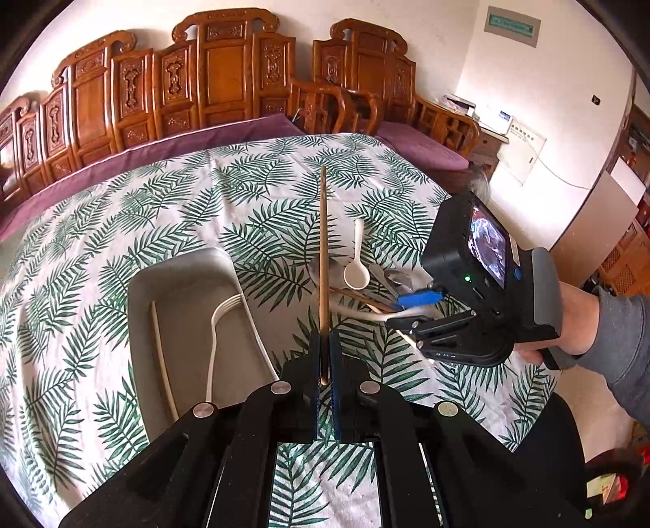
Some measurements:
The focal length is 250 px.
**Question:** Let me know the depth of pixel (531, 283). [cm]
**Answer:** 13.9 centimetres

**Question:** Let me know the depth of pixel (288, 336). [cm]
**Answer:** 25.9 centimetres

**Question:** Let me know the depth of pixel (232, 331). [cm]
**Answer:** 25.0 centimetres

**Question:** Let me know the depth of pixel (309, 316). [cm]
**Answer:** 27.8 centimetres

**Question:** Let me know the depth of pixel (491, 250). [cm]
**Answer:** 13.9 centimetres

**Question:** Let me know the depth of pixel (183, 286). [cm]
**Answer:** 26.3 centimetres

